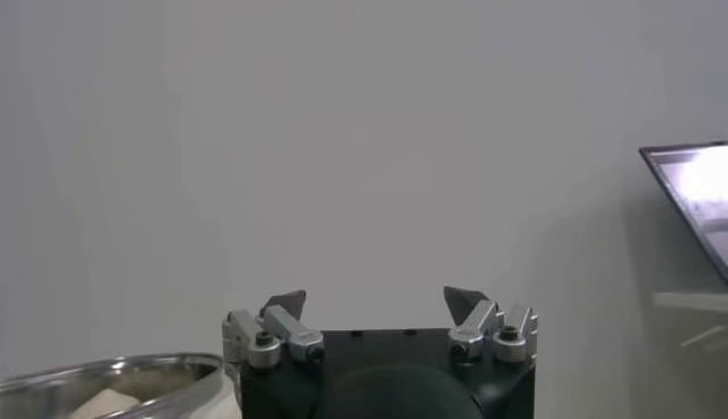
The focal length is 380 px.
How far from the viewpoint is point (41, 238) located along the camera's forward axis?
2.236ft

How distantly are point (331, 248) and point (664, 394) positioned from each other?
66.0 cm

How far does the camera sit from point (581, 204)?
69.7 cm

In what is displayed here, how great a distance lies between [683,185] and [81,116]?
3.534 ft

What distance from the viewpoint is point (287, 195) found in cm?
68.4

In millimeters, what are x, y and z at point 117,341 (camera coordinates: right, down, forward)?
(-444, 222, 662)

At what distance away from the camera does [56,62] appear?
695 mm

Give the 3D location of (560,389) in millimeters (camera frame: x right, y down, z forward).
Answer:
(347, 311, 665)

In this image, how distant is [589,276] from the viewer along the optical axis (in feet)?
2.248

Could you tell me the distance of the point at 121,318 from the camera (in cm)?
66.6

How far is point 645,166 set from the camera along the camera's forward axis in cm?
71.4

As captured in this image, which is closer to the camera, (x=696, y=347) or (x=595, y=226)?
(x=696, y=347)

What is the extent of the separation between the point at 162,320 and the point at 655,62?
1056mm

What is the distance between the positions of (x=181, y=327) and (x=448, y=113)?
2.036 feet

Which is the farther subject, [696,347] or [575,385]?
[575,385]

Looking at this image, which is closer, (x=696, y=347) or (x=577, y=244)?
(x=696, y=347)

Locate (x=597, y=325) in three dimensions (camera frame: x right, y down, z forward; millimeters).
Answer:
(422, 198, 678)

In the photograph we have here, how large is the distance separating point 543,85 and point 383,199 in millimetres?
377

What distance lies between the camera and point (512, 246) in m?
0.682

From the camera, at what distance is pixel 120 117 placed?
2.303ft

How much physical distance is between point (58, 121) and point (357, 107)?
568mm
